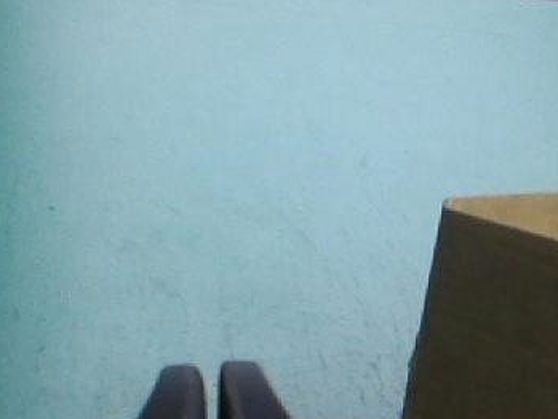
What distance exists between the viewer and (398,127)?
1.835 ft

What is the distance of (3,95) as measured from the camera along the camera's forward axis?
1.527ft

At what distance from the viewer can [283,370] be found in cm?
40.9

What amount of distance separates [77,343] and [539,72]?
44.2cm

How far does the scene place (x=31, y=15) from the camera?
0.518m

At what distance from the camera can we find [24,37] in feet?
1.645

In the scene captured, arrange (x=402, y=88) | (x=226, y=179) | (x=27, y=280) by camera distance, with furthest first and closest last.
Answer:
(x=402, y=88), (x=226, y=179), (x=27, y=280)

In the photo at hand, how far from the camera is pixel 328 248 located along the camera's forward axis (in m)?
0.469

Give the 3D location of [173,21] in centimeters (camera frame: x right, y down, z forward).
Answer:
(-7.5, -13.3, 55.7)

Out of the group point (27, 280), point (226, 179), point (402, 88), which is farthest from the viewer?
point (402, 88)

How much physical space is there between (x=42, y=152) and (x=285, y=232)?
14.9 centimetres

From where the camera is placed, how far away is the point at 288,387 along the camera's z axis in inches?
15.88

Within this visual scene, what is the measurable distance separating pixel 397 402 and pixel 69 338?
172mm

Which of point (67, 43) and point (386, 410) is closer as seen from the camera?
point (386, 410)

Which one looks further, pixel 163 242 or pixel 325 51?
pixel 325 51

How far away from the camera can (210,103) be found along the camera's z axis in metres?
0.516

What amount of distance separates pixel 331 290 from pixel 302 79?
0.176 m

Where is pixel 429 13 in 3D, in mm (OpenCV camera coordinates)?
(121, -159, 659)

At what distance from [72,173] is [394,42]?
0.956ft

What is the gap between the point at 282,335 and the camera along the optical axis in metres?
0.422

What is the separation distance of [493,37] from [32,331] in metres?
0.456

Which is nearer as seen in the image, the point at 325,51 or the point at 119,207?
the point at 119,207

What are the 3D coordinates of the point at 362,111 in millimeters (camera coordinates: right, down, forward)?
(57, -68, 557)
